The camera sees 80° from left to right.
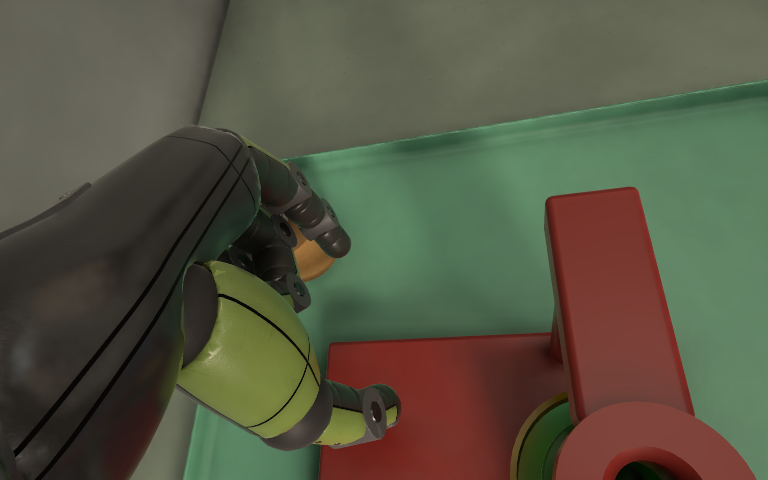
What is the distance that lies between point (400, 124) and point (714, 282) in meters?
0.22

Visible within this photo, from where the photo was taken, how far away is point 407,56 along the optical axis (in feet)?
1.24

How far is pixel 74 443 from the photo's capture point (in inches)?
2.49

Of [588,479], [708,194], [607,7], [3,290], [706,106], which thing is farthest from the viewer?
[607,7]

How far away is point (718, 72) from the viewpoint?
29.4cm

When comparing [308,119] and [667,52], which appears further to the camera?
[308,119]

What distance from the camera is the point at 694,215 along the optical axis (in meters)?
0.26

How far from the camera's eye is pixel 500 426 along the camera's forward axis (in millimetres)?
225

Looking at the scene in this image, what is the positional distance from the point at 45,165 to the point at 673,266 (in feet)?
1.22

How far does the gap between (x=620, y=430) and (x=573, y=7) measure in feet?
1.16

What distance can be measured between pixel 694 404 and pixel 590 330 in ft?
0.55

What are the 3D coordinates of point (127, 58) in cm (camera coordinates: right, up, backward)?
(-19.8, 14.0, -35.5)

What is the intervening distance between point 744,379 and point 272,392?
22.9 centimetres

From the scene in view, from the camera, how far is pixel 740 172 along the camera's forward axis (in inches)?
10.21

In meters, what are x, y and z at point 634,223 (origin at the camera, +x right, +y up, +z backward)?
(0.059, 0.004, -0.108)

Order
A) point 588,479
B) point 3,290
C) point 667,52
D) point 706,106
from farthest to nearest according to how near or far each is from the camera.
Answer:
point 667,52 > point 706,106 > point 588,479 > point 3,290

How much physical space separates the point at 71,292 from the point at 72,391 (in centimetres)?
1.5

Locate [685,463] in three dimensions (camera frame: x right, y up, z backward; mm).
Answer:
(55, -41, -84)

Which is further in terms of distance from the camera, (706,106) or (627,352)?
(706,106)

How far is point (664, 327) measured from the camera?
9.7cm

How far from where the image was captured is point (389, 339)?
0.28 meters

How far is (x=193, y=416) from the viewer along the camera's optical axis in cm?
29.6

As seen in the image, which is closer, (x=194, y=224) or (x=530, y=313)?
(x=194, y=224)
